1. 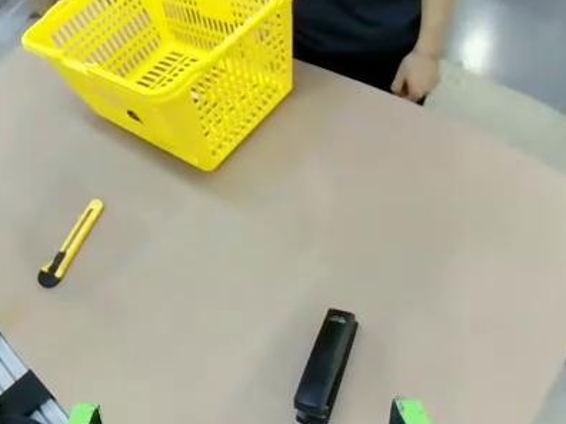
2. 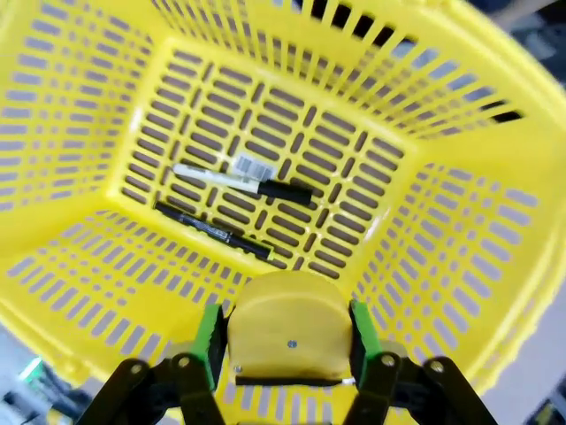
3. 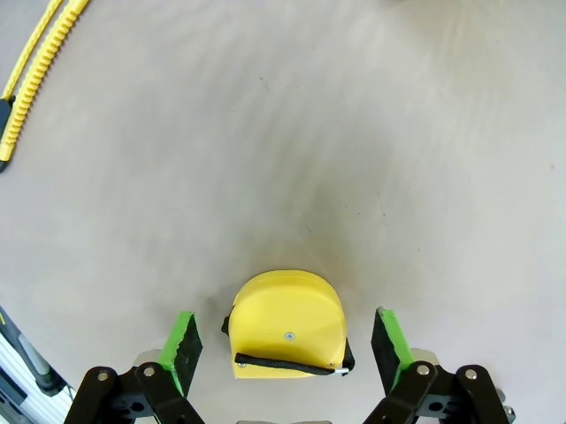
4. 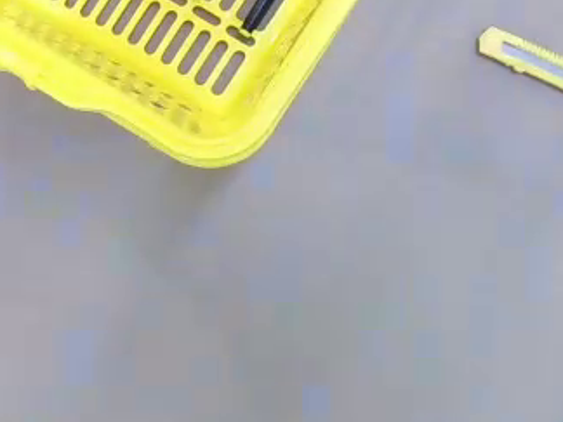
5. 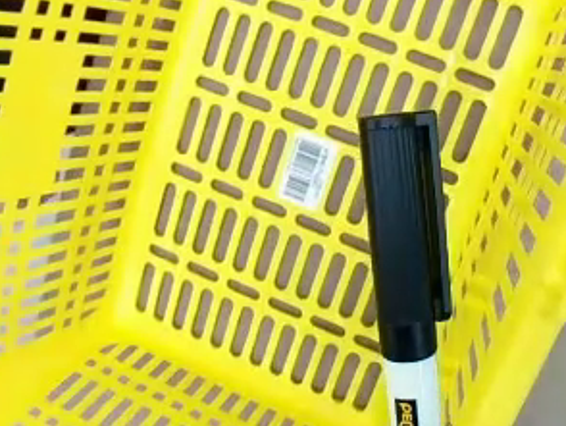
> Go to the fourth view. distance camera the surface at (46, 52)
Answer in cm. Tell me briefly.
It's roughly 24.5cm from the lens.
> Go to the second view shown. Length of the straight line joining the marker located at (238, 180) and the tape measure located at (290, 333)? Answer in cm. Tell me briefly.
19.6cm or so.
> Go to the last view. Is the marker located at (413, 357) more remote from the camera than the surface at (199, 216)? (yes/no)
No
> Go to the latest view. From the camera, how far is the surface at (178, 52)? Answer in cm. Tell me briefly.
The camera is 39.4cm from the surface at (178, 52).
